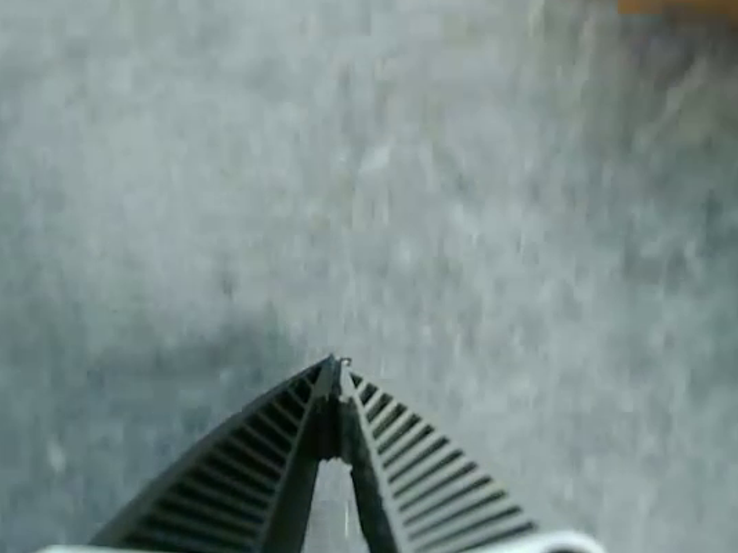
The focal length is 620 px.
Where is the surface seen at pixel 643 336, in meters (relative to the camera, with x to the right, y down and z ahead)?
(0.065, 0.014, 0.148)

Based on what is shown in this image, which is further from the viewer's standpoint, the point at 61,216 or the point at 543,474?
the point at 61,216

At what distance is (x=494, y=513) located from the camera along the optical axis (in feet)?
0.277

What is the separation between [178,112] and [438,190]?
73 mm

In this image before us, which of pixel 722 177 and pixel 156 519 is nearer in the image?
pixel 156 519

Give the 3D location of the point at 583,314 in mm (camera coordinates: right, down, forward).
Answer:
(52, 9, 149)

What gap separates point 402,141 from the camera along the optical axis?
0.163m

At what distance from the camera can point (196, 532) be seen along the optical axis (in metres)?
0.084

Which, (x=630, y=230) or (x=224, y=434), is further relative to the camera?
(x=630, y=230)

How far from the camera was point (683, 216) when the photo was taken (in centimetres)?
15.5

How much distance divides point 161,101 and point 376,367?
0.092m

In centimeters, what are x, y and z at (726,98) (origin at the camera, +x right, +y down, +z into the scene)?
(9.3, -4.6, 16.2)

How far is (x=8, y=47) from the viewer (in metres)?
0.176

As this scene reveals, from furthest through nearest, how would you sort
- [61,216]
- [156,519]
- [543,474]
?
1. [61,216]
2. [543,474]
3. [156,519]

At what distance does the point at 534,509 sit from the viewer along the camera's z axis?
85 millimetres

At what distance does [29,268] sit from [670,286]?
6.24 inches

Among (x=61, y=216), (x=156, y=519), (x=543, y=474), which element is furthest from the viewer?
(x=61, y=216)

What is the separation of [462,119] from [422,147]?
13 millimetres

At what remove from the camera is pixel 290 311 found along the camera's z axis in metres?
0.152

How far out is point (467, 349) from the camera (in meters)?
0.148

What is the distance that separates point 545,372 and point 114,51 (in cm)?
14.3

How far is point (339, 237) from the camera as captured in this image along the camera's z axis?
0.157 meters

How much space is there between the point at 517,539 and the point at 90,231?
5.10 inches
